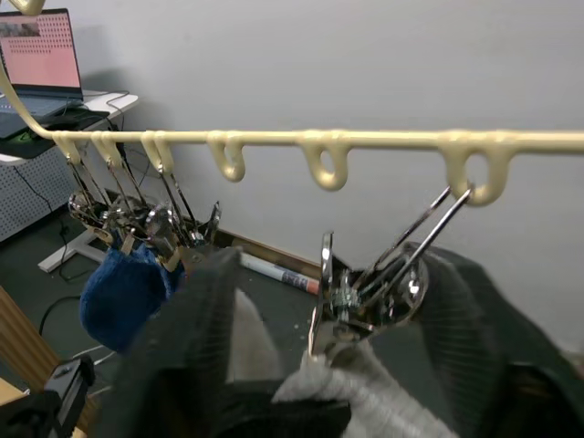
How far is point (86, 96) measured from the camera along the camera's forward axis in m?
1.038

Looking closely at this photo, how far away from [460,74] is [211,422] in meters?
0.743

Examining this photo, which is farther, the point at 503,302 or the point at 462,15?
the point at 462,15

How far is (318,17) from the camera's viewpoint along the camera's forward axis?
2.405 ft

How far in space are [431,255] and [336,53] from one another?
2.477 feet

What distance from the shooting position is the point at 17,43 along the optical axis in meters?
1.076

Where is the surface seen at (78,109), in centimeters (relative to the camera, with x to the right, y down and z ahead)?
(-57.6, -28.7, 95.9)

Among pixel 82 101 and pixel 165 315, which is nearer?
pixel 165 315

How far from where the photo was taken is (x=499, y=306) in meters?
0.072

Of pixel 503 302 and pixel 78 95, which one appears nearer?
pixel 503 302

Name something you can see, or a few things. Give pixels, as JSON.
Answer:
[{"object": "silver clip", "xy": [364, 297]}, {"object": "grey sock", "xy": [364, 401]}]

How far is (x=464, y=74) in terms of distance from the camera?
657mm

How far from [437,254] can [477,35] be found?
0.683m

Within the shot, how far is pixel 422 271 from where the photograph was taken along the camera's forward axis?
9.0cm

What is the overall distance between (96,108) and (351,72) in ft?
2.226

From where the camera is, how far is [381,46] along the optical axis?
2.309ft

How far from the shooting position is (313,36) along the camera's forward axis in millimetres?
756

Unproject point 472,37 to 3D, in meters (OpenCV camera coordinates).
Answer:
(0.319, -0.314, 0.622)
